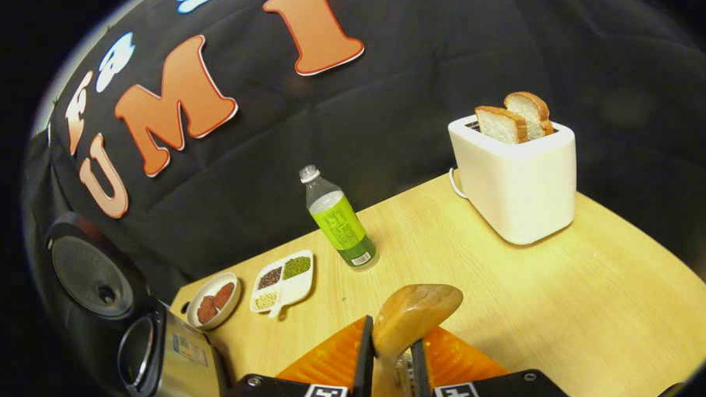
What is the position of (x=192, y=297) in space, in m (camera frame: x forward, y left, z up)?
(0.637, 0.548, -0.354)

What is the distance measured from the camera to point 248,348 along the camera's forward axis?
0.342m

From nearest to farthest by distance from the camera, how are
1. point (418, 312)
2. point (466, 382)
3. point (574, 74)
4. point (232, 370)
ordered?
point (466, 382) < point (418, 312) < point (232, 370) < point (574, 74)

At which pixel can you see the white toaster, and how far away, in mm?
(518, 180), 233 mm

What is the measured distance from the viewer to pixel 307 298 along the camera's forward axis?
407mm

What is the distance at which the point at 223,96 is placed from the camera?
0.482 m

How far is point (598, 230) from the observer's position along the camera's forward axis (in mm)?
224

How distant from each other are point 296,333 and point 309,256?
197mm

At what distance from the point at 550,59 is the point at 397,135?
1.643 ft

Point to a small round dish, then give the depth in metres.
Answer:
[214, 300], 0.513 metres

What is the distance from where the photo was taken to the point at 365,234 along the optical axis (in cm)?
40.1

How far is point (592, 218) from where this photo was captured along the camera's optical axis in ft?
0.812

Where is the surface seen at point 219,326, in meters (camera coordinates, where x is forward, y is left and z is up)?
(0.434, 0.315, -0.316)

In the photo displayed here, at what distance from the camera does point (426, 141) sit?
56.6cm

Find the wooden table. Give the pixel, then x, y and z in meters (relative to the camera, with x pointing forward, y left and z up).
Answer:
(589, 297), at (0.163, -0.263, -0.127)

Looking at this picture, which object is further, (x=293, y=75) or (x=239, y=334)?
(x=293, y=75)

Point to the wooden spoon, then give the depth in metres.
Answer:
[416,314], 0.101 metres

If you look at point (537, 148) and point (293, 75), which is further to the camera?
point (293, 75)

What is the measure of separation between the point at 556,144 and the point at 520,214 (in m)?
0.110

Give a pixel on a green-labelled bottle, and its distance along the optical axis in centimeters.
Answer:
(340, 219), 36.5 centimeters

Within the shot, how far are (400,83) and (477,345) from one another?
56.7 centimetres

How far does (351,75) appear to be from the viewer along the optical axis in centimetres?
49.2
